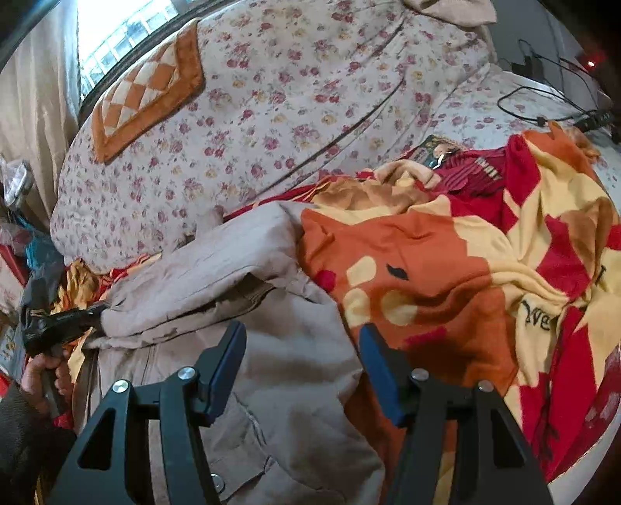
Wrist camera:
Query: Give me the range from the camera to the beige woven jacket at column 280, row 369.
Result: 16.5 cm from the camera.
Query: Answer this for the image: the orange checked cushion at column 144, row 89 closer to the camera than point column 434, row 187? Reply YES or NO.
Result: NO
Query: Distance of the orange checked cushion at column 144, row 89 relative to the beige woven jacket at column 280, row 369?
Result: About 67.4 cm, straight-line.
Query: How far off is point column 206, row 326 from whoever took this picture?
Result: 23.2 cm from the camera.
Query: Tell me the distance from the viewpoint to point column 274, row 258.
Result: I'd estimate 22.0 cm.
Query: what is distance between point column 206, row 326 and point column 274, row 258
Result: Looks like 10.4 cm.
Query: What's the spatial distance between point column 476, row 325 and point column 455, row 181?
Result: Estimated: 20.9 cm.
